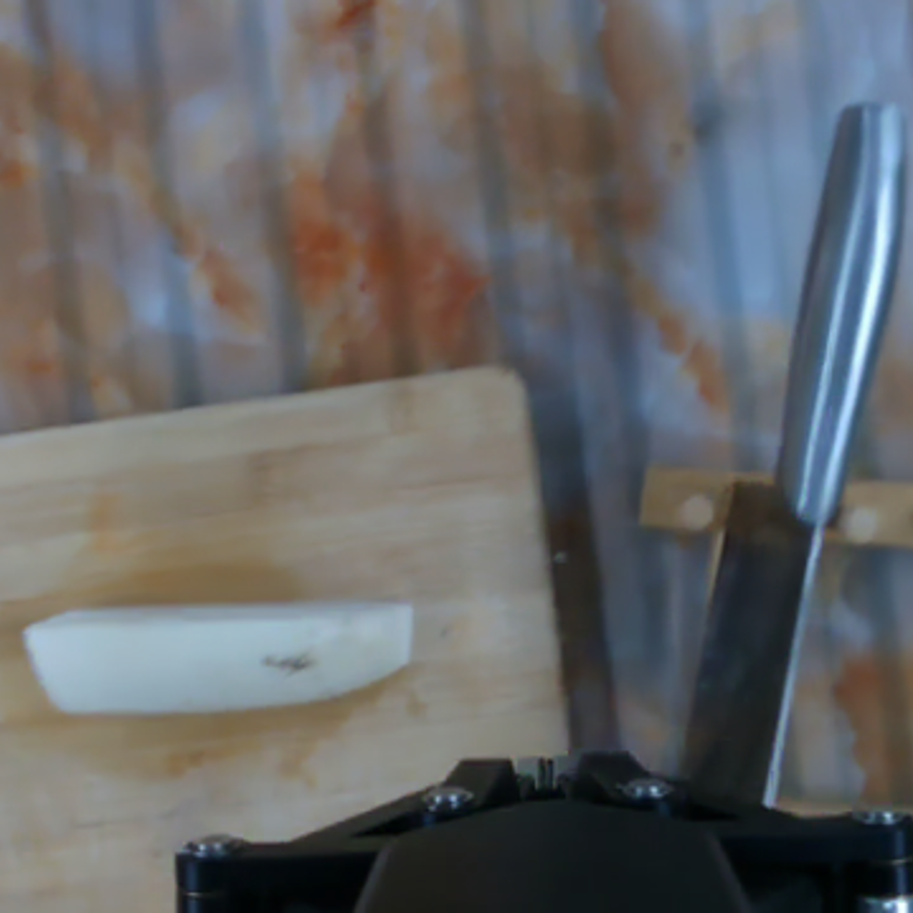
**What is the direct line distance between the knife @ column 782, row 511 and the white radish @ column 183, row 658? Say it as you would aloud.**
Twenty centimetres.

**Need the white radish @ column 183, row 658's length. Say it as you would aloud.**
Twelve centimetres.

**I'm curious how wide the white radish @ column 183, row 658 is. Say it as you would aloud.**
Four centimetres.

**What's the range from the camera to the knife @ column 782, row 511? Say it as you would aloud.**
Thirty-three centimetres.

